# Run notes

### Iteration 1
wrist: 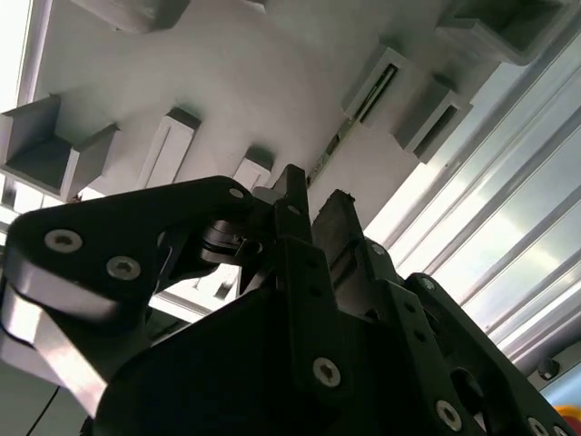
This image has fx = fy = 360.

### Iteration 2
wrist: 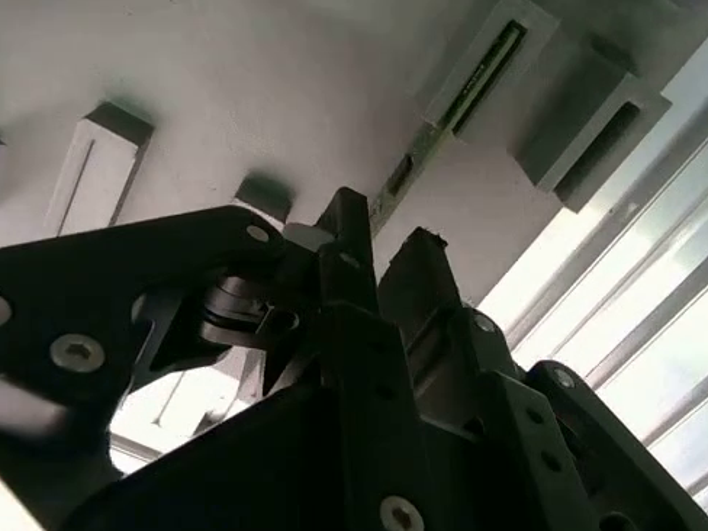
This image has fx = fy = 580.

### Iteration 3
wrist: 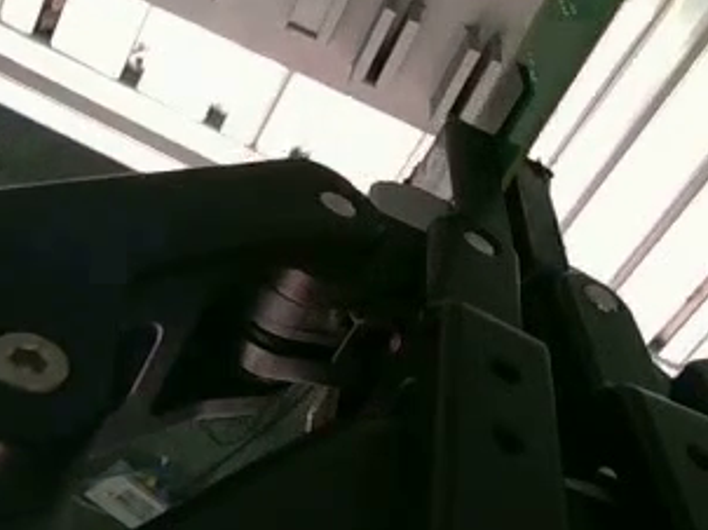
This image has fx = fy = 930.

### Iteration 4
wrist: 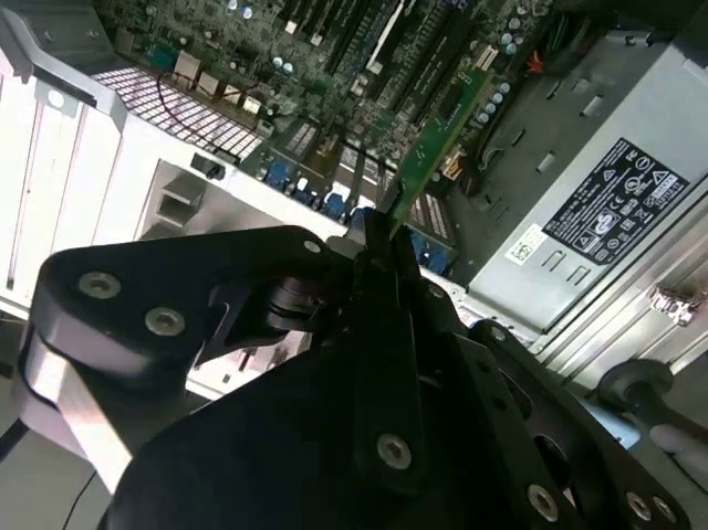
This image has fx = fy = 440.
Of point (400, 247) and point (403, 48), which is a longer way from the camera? point (403, 48)
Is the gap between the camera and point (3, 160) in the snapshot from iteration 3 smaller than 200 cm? yes
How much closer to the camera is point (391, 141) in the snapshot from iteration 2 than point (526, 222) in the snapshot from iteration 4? 8.7 cm
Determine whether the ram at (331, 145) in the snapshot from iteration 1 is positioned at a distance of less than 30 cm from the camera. yes
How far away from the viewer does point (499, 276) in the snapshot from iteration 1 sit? about 25.7 cm
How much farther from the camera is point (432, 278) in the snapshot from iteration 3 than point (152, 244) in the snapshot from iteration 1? 3.1 cm
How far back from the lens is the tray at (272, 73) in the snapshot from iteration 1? about 18.6 cm
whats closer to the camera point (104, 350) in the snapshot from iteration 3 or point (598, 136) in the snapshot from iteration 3 point (104, 350) in the snapshot from iteration 3
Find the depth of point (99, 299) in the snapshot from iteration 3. about 8.4 cm
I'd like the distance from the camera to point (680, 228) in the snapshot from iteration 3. about 41.9 cm
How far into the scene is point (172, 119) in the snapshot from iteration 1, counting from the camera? about 19.0 cm
